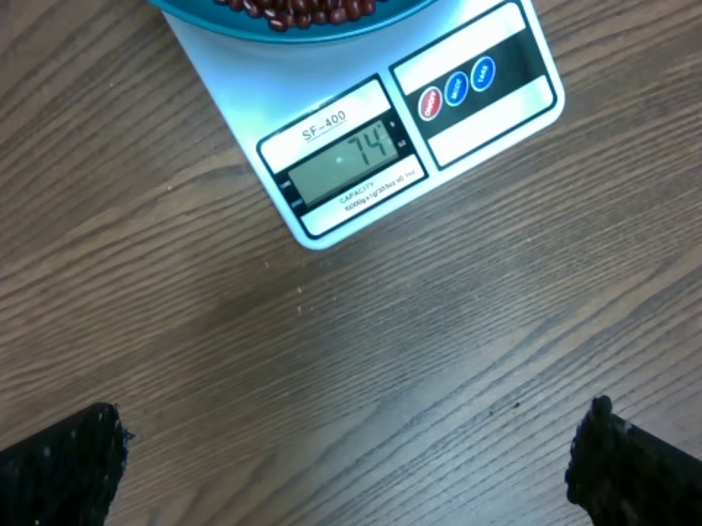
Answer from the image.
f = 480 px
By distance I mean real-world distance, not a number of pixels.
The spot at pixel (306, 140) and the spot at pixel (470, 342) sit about 0.144 metres from each other.
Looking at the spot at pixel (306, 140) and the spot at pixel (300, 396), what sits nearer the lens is the spot at pixel (306, 140).
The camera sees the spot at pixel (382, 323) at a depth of 0.268 metres.
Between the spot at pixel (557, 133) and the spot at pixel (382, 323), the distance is 0.140 metres.
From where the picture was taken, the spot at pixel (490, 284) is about 0.265 metres away.
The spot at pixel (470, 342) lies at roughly 0.271 metres from the camera.
